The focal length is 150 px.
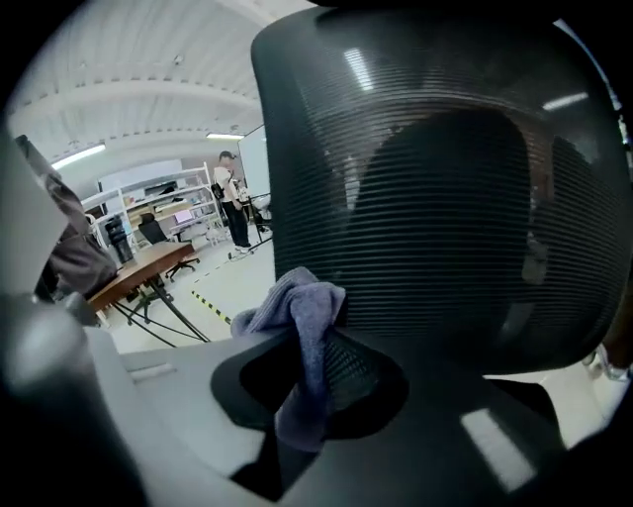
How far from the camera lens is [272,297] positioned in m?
0.093

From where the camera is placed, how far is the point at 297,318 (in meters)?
0.090

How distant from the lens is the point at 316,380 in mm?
83

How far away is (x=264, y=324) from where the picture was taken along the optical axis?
0.292 ft

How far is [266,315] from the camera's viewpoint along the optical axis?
9.0 cm

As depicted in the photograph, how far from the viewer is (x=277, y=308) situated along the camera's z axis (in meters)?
0.092

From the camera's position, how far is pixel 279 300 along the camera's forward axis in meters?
0.093
